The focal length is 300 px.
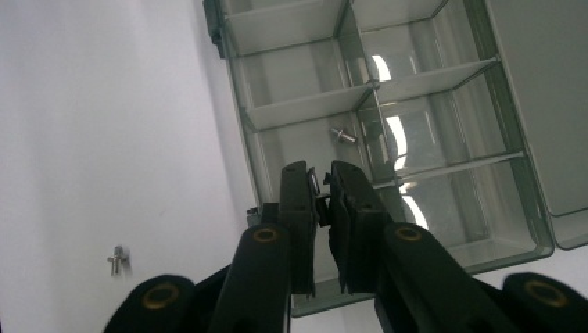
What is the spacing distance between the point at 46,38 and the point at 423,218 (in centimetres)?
25.9

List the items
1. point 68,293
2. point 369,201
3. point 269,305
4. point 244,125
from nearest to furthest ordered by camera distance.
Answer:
point 269,305 < point 369,201 < point 244,125 < point 68,293

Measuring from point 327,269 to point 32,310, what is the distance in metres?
0.175

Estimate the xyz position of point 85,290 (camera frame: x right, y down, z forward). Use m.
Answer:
(-0.123, 0.074, 0.177)

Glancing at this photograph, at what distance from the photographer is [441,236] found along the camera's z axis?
0.590ft

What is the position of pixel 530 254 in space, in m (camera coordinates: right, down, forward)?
(0.110, 0.041, 0.139)

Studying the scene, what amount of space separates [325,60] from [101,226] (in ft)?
0.557

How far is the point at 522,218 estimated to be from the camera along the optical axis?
18.0cm

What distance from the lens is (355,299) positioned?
0.415ft

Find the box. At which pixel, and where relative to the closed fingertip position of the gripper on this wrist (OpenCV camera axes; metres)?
[305, 107], offset (-0.002, -0.037, 0.044)

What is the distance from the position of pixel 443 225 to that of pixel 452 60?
0.340 ft

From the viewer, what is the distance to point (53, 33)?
189mm

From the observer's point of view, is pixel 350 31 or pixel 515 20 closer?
pixel 350 31

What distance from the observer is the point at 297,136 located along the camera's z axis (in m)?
0.184

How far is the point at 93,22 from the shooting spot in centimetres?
19.0

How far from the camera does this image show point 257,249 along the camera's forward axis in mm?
65

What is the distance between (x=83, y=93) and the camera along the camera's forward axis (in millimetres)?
186

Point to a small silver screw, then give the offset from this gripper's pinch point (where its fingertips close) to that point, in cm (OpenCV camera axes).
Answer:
(344, 136), offset (2.1, -2.4, 6.6)

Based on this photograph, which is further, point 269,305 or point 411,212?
point 411,212
